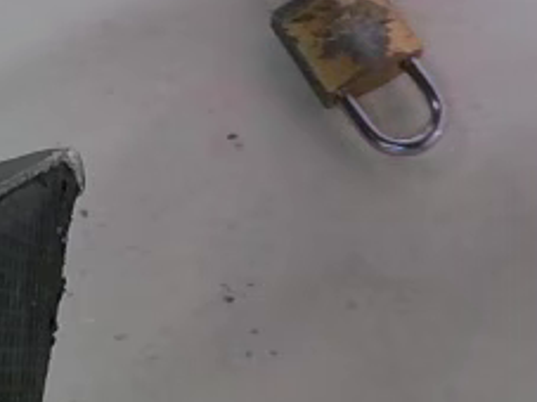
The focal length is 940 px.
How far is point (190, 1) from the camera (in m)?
0.194
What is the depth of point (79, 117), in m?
0.179
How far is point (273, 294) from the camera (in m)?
0.163
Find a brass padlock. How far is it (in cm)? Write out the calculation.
Location: (337, 27)
Edge pixels: (306, 75), (399, 13)
Span in the image = √((399 - 306)² + (75 - 13)²) = 112 px
True span ≈ 2.2 cm
Distance from the camera = focal length × true span / span in the image = 940 × 2.2 / 112 = 18.5 cm
